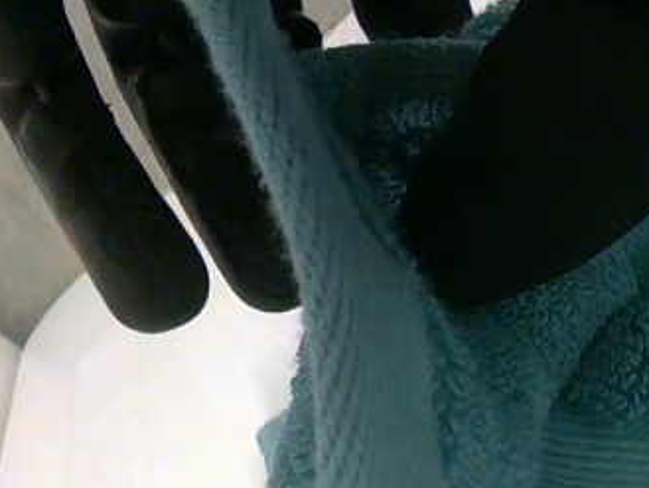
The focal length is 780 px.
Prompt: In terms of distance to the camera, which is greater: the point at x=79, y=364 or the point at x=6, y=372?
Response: point at x=6, y=372

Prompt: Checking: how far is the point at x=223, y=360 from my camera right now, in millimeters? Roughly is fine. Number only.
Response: 353

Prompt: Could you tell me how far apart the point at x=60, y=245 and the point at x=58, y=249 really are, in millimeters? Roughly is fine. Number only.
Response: 3

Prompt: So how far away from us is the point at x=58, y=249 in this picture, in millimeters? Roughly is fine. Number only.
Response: 591

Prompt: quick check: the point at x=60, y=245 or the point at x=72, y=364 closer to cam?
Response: point at x=72, y=364

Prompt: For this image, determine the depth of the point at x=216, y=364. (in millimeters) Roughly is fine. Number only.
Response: 355

